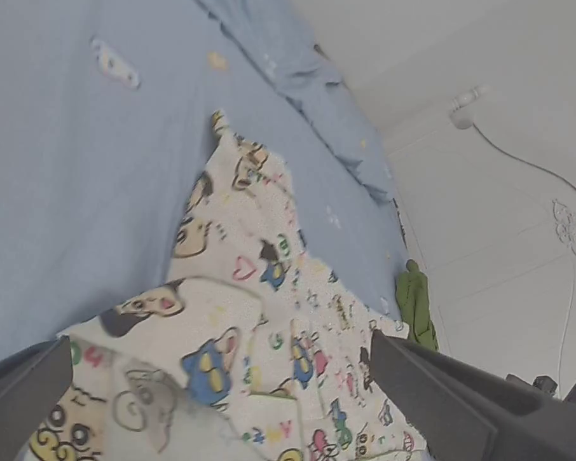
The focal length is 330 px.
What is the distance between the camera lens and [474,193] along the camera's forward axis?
3.854 ft

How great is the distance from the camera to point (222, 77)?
369 millimetres

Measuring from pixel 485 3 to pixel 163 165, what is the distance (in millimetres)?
2018

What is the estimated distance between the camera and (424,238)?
123.2cm

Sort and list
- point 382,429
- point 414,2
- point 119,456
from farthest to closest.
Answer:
point 414,2 > point 382,429 > point 119,456

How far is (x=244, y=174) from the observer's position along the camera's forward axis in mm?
291

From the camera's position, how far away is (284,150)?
46.3 centimetres

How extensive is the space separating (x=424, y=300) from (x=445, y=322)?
41.2 centimetres

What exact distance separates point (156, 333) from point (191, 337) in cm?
1.9

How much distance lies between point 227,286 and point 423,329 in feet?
2.223

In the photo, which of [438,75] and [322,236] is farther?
[438,75]

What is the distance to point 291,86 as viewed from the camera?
1.884 feet

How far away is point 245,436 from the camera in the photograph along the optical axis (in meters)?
0.200

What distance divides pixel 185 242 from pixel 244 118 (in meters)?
0.234

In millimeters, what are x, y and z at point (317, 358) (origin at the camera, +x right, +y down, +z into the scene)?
(31, 125, 320)

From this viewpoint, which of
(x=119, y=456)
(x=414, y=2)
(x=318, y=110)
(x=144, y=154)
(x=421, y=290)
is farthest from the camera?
(x=414, y=2)

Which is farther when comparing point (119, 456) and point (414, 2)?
point (414, 2)

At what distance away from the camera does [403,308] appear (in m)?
0.749

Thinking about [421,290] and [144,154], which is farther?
[421,290]

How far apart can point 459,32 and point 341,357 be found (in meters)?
1.866

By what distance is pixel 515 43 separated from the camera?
51.14 inches

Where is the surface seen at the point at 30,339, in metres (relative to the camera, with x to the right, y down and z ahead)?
(-0.102, 0.050, 0.108)

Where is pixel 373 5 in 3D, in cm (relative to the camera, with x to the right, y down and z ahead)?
(46.9, -108.3, 140.6)
